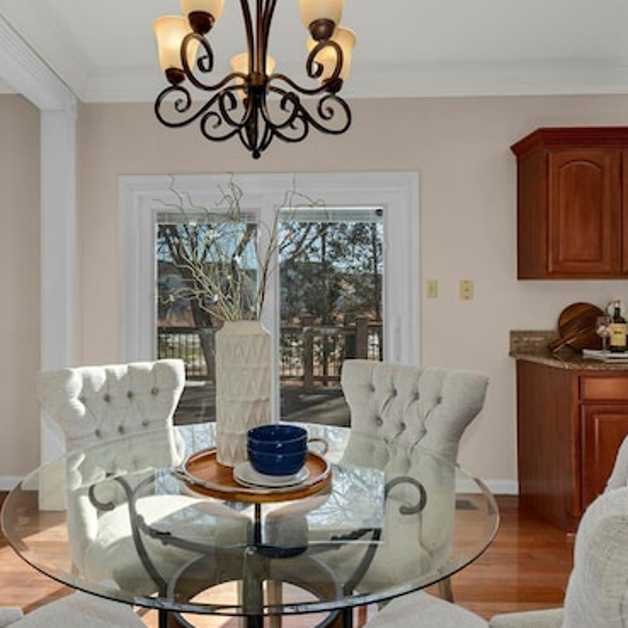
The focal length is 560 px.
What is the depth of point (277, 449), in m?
1.379
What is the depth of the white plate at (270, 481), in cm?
139.0
